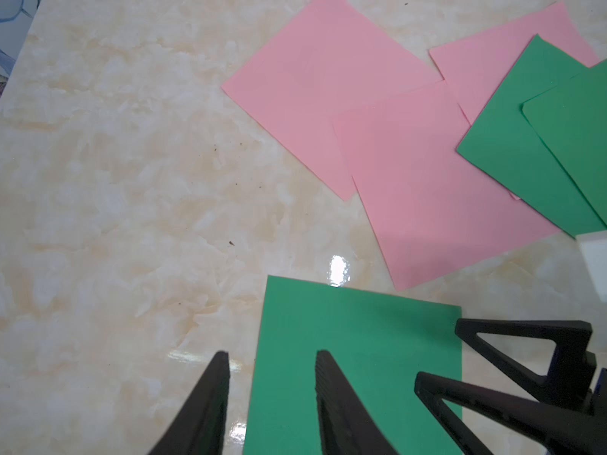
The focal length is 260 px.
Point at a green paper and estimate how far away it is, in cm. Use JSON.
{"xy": [387, 337], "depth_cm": 23.7}
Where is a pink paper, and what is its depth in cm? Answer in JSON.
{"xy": [331, 63], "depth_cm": 30.1}
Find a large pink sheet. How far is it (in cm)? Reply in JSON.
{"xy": [475, 60], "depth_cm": 30.4}
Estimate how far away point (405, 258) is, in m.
0.255
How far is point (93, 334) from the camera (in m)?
0.240
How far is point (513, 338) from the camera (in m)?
0.240
